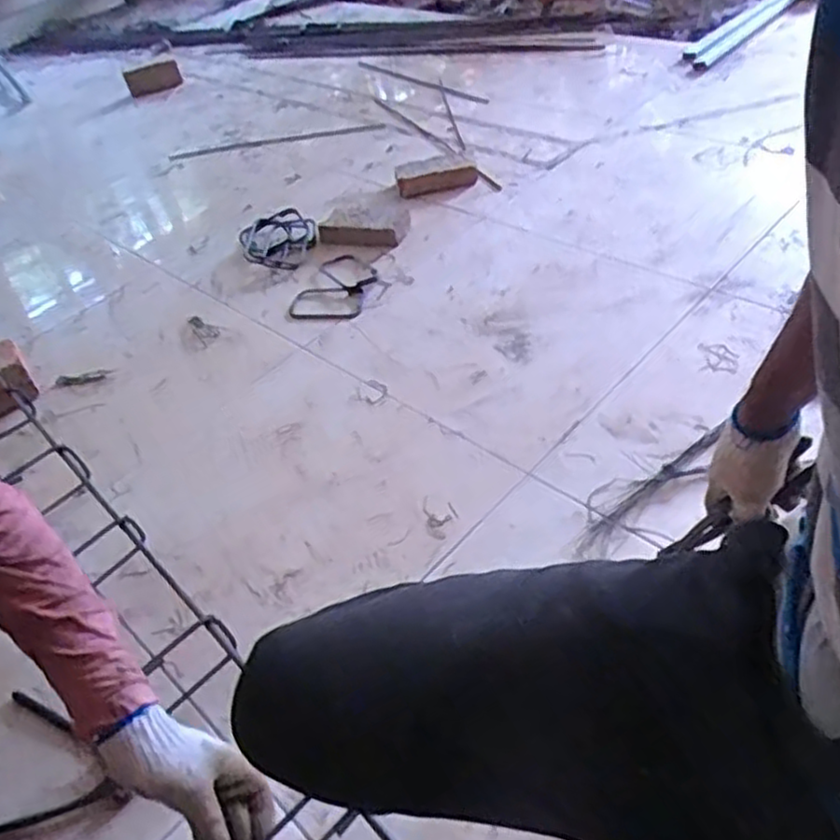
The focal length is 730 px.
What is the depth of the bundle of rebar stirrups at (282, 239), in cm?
154.6
